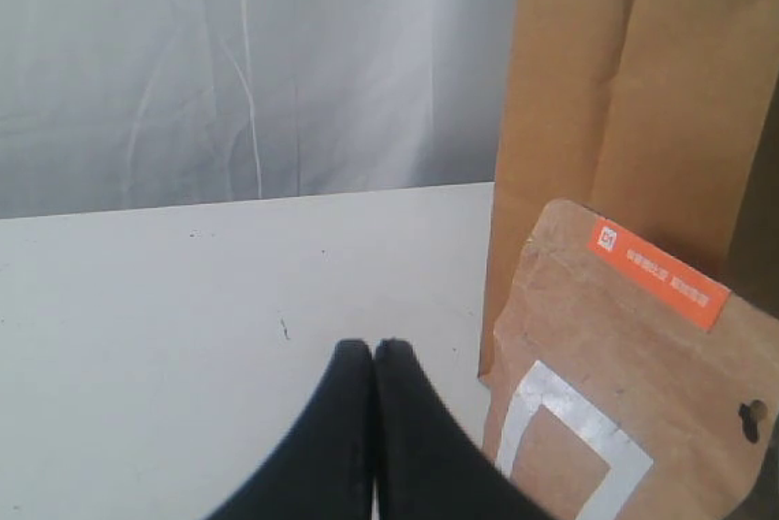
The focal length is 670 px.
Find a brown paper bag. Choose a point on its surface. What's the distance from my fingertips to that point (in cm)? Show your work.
Where the fingertips would meet: pixel (372, 388), depth ≈ 12.0 cm
Brown paper bag: pixel (630, 368), depth ≈ 25.4 cm
Forward = object depth - fingertip depth = 25.4 - 12.0 = 13.4 cm
Right of the fingertips ≈ 9.9 cm
Down from the fingertips ≈ 2.8 cm
Total distance = sqrt(forward^2 + right^2 + down^2) = sqrt(13.4^2 + 9.9^2 + 2.8^2) = 16.9 cm
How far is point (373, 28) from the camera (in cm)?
77.7
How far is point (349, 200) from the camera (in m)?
0.752
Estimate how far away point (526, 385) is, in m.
0.291
